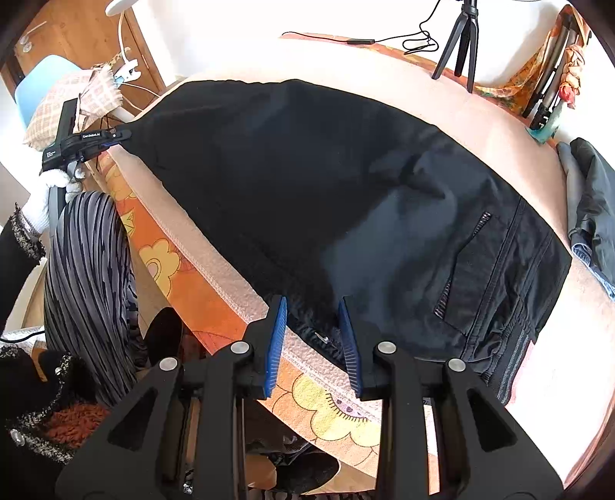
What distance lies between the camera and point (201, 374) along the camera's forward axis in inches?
2.63

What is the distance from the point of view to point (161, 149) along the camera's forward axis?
26.8 centimetres

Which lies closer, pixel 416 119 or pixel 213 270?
pixel 213 270

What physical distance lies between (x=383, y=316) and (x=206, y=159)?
232 mm

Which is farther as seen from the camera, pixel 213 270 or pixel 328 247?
pixel 213 270

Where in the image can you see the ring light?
(463, 34)

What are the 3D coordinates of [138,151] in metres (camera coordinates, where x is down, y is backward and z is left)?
(-0.148, -0.288, 0.275)

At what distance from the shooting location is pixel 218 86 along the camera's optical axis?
0.336m

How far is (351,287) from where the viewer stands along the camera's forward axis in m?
0.165

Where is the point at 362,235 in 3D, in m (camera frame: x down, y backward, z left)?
(-0.006, -0.176, -0.040)

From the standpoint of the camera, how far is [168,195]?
23.6 centimetres

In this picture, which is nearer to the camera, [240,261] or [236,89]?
[240,261]

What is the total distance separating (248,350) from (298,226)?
12.5 cm

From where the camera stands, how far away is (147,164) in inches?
10.52

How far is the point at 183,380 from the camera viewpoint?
6.3 centimetres

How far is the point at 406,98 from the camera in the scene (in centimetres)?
29.0

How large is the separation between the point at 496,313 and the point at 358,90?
33.9 centimetres

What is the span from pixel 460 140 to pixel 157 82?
1883 mm
